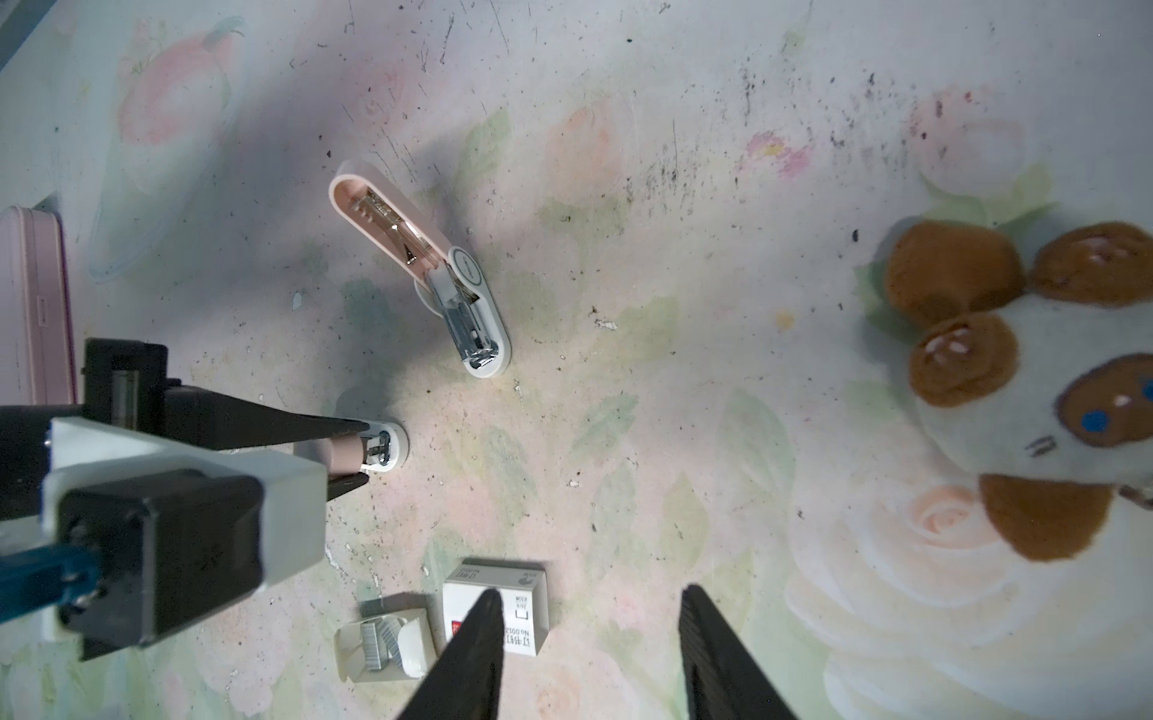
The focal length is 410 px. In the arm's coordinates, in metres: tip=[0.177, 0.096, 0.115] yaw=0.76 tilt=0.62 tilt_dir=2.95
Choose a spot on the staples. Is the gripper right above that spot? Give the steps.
Staples: at (376, 648)
Where the gripper would land: (668, 494)
Offset right in the image ≈ -0.183 m
Offset up in the image ≈ -0.105 m
Image right, in the arm's axes = (cos(yaw), sin(yaw)) = (cos(0.76), sin(0.76)) = (0.725, 0.689)
Image up, in the arm's axes = (-sin(yaw), cos(yaw)) = (-0.689, 0.725)
Move = offset right * image right + offset up * image up = -0.183 * (0.725, 0.689) + (-0.105) * (-0.689, 0.725) = (-0.060, -0.202) m
Target = tip + move = (0.177, 0.096) + (-0.060, -0.202) = (0.117, -0.106) m
Distance to move = sqrt((-0.060)^2 + (-0.202)^2) = 0.211 m
Lined up (within 0.02 m)? 0.211 >= 0.02, so no
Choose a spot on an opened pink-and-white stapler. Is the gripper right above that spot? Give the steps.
Opened pink-and-white stapler: at (437, 275)
Where the gripper would land: (668, 494)
Offset right in the image ≈ -0.118 m
Offset up in the image ≈ 0.105 m
Image right, in the arm's axes = (cos(yaw), sin(yaw)) = (cos(0.76), sin(0.76)) = (0.725, 0.689)
Image up, in the arm's axes = (-sin(yaw), cos(yaw)) = (-0.689, 0.725)
Move = offset right * image right + offset up * image up = -0.118 * (0.725, 0.689) + 0.105 * (-0.689, 0.725) = (-0.158, -0.005) m
Target = tip + move = (0.177, 0.096) + (-0.158, -0.005) = (0.019, 0.091) m
Distance to move = sqrt((-0.158)^2 + (-0.005)^2) = 0.158 m
Lined up (within 0.02 m)? 0.158 >= 0.02, so no
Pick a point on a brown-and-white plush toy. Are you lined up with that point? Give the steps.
Brown-and-white plush toy: at (1028, 374)
Where the gripper would land: (668, 494)
Offset right in the image ≈ 0.117 m
Offset up in the image ≈ 0.053 m
Image right, in the arm's axes = (cos(yaw), sin(yaw)) = (cos(0.76), sin(0.76)) = (0.725, 0.689)
Image up, in the arm's axes = (-sin(yaw), cos(yaw)) = (-0.689, 0.725)
Move = offset right * image right + offset up * image up = 0.117 * (0.725, 0.689) + 0.053 * (-0.689, 0.725) = (0.048, 0.119) m
Target = tip + move = (0.177, 0.096) + (0.048, 0.119) = (0.225, 0.215) m
Distance to move = sqrt(0.048^2 + 0.119^2) = 0.128 m
Lined up (within 0.02 m)? 0.128 >= 0.02, so no
